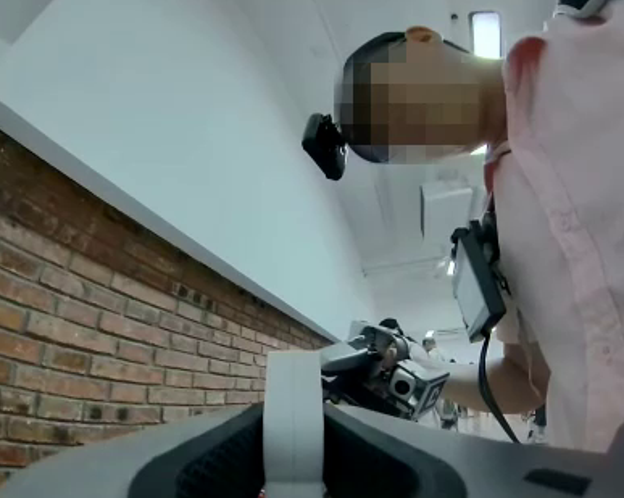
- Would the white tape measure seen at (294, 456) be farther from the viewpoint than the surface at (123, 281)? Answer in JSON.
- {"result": false}
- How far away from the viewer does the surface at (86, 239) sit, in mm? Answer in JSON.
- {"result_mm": 479}
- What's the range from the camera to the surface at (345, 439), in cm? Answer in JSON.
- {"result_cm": 7.3}
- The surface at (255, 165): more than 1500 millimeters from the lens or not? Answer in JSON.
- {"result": false}
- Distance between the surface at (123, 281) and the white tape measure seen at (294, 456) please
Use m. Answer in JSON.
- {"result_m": 0.708}
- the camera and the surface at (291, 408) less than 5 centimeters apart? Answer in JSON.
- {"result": false}
